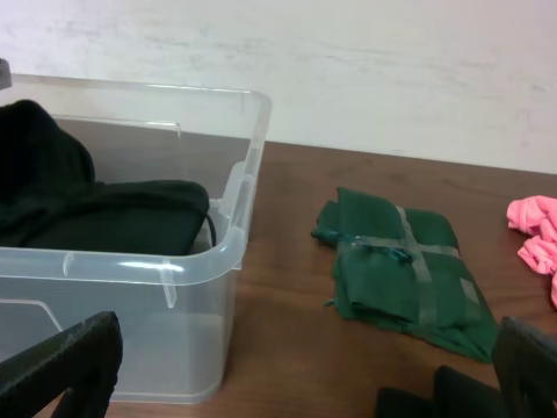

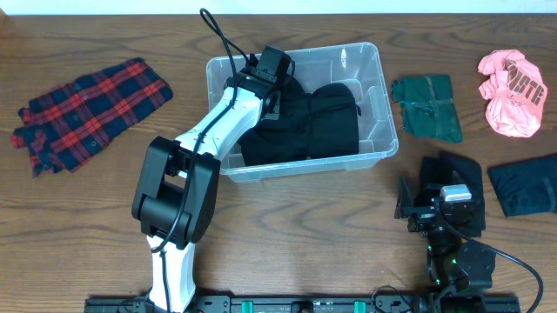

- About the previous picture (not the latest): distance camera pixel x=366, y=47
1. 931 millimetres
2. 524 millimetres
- 2
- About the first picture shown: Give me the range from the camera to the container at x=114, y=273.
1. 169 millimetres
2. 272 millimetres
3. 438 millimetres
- 1
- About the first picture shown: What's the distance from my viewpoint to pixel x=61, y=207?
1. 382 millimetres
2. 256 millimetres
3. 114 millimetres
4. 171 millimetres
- 2
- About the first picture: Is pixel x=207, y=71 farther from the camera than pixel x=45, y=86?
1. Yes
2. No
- 1
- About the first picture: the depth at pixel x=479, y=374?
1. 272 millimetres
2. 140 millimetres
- 1
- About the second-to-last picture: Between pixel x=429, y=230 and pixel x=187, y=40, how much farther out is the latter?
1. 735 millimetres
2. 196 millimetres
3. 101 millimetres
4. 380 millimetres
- 2
